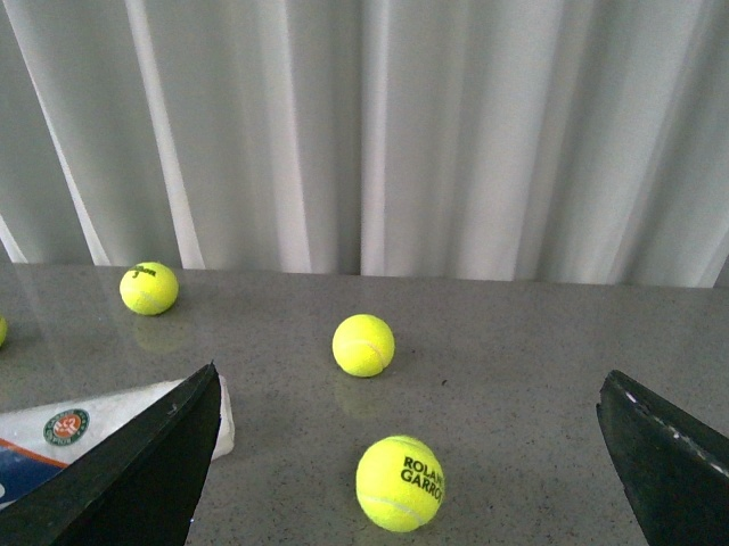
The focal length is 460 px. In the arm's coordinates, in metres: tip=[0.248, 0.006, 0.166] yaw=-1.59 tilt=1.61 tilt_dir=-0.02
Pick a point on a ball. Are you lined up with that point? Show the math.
Ball: pixel (401, 482)
Going straight down, the gripper lands: below the image
Error right in the image ≈ 0.011 m
Error up in the image ≈ 0.138 m
Image right, in the arm's axes = (cos(yaw), sin(yaw)) = (cos(-1.59), sin(-1.59)) = (-0.019, -1.000)
Image up, in the arm's axes = (-sin(yaw), cos(yaw)) = (1.000, -0.019)
Move = error right × image right + error up × image up = 0.011 × (-0.019, -1.000) + 0.138 × (1.000, -0.019) = (0.138, -0.014) m
New position = tip + move = (0.248, 0.006) + (0.138, -0.014) = (0.386, -0.008) m
Distance to move = √(0.138² + (-0.014)²) = 0.139 m
Lined up (within 0.02 m)? 0.139 ≥ 0.02, so no
